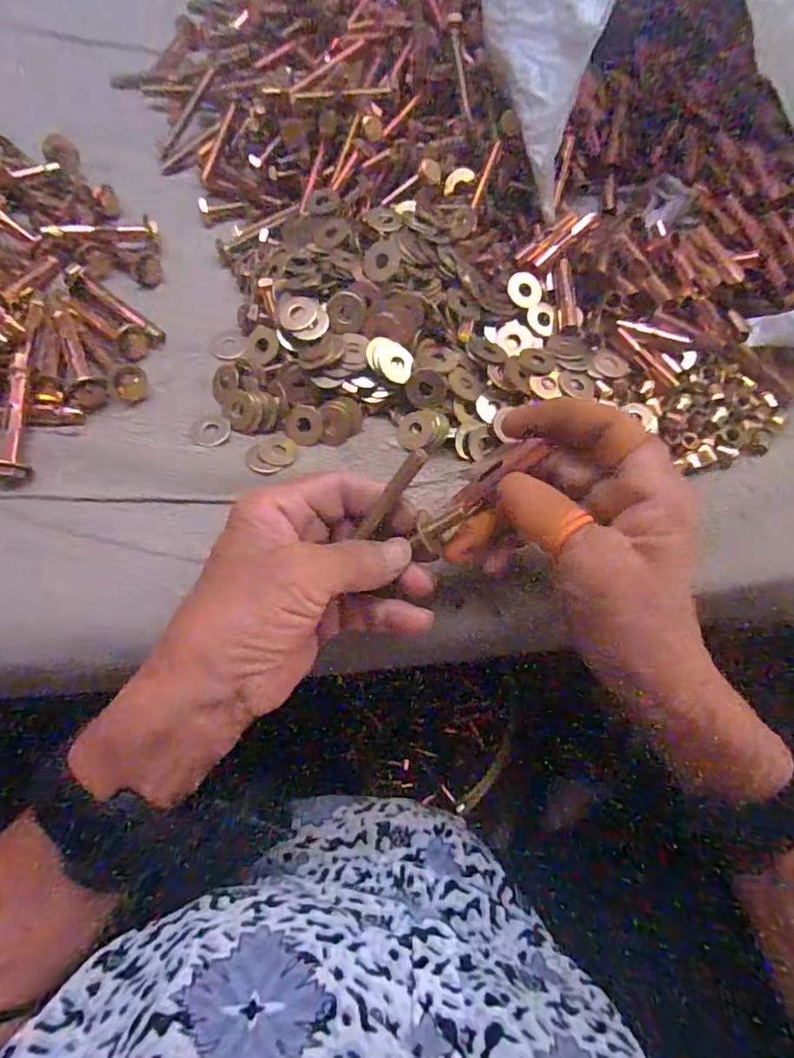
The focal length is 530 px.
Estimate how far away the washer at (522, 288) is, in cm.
30.9
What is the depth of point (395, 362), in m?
0.28
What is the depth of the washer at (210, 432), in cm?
29.1
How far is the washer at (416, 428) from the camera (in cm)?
29.1
